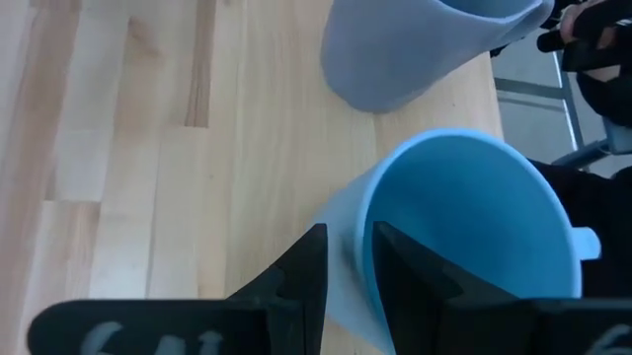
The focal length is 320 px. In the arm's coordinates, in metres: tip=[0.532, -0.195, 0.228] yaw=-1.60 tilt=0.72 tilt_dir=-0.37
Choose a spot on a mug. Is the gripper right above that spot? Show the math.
Mug: pixel (455, 187)
Going straight down, the gripper lands at: (267, 270)
Gap right in the picture ≈ 0.053 m
Gap up in the picture ≈ 0.025 m
Picture right, in the arm's axes = (cos(yaw), sin(yaw)) = (cos(-1.60), sin(-1.60)) = (-0.029, -1.000)
Picture up, in the arm's axes = (-sin(yaw), cos(yaw)) = (1.000, -0.029)
Move = gap right × picture right + gap up × picture up = 0.053 × (-0.029, -1.000) + 0.025 × (1.000, -0.029) = (0.023, -0.054) m
Target = tip + move = (0.532, -0.195) + (0.023, -0.054) = (0.555, -0.249) m
Distance to move = √(0.023² + (-0.054)²) = 0.059 m
Lined up (within 0.02 m)? 0.059 ≥ 0.02, so no
